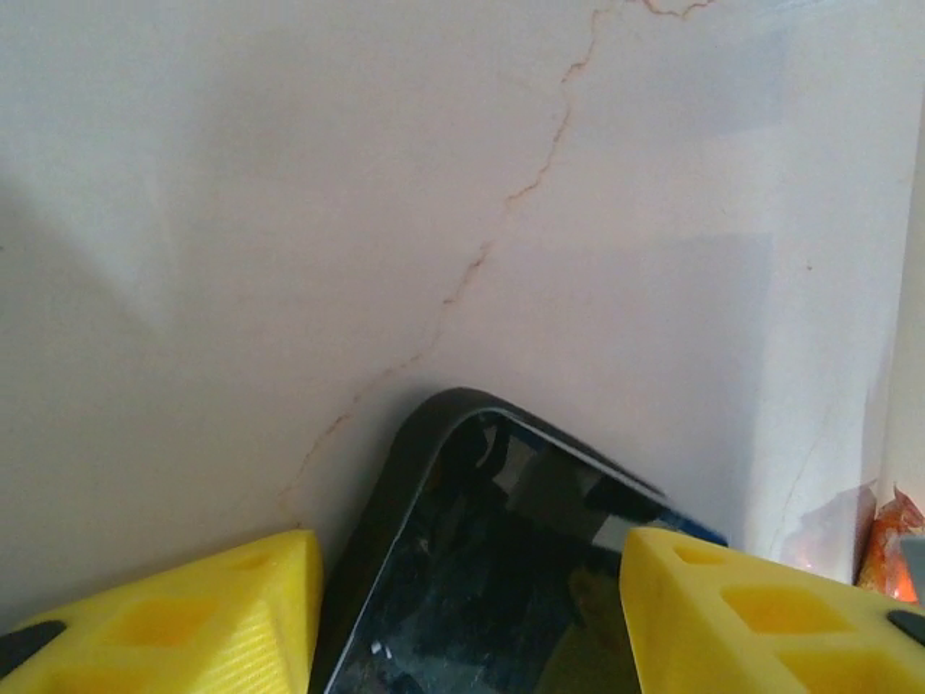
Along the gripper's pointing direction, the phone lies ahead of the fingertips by 9 millimeters.
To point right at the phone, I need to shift 0 millimeters right and 16 millimeters down.
